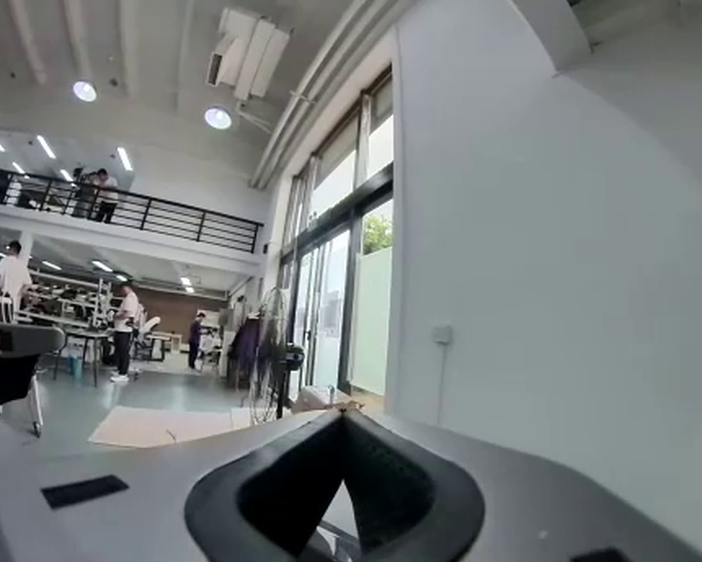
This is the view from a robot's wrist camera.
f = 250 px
(1) Depth estimate for the spot at pixel (180, 85), please.
Solution: 11.6 ft
(2) The spot at pixel (276, 84) — depth?
Solution: 12.0 ft
(3) Tell me how far into the scene the spot at pixel (542, 93) sits, measured from the camera.
Solution: 2.6 ft
(4) Which sits closer to the camera, the spot at pixel (366, 381) or the spot at pixel (306, 280), in this frame?
Solution: the spot at pixel (366, 381)
